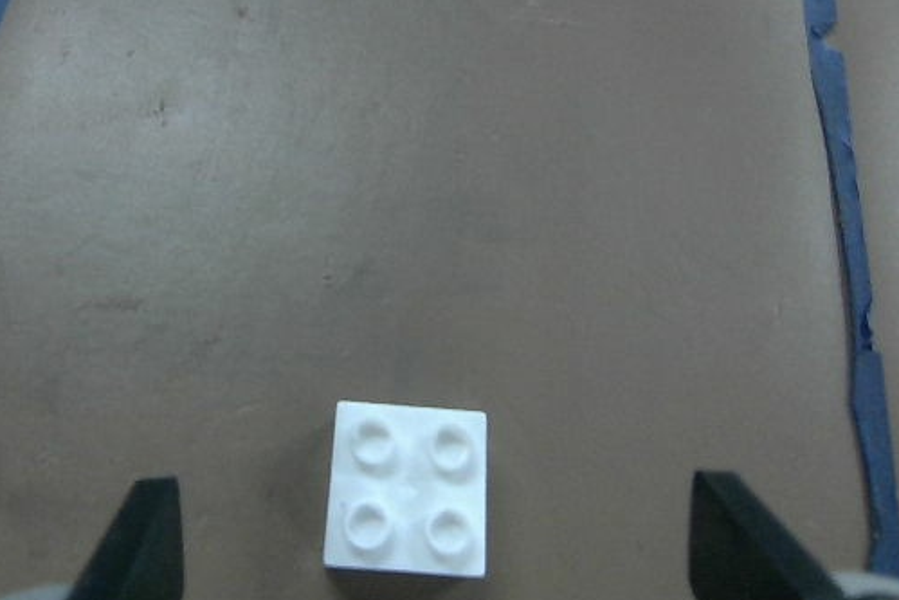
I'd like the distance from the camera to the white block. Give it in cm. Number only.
16.9
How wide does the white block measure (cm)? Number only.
3.1
